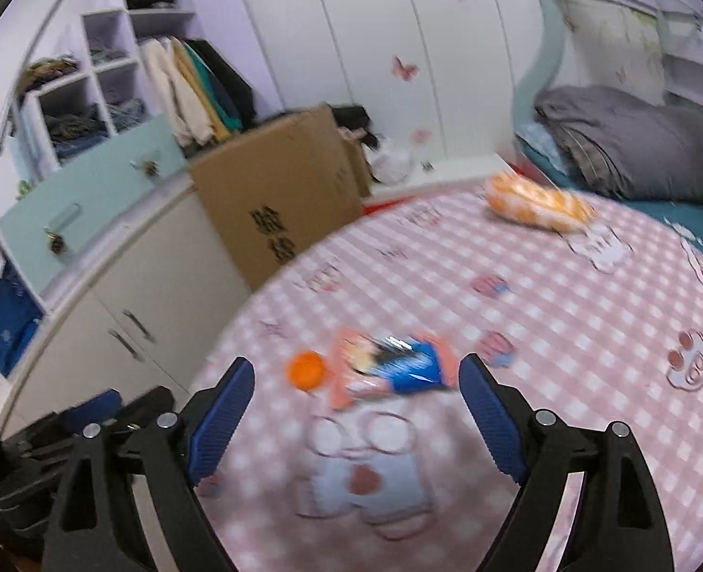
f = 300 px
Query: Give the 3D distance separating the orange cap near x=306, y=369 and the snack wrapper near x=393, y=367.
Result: 69 mm
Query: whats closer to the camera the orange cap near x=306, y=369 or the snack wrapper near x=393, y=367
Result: the snack wrapper
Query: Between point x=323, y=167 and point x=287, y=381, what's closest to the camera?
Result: point x=287, y=381
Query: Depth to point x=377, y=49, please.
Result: 1030 mm
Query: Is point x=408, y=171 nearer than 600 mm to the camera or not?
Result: no
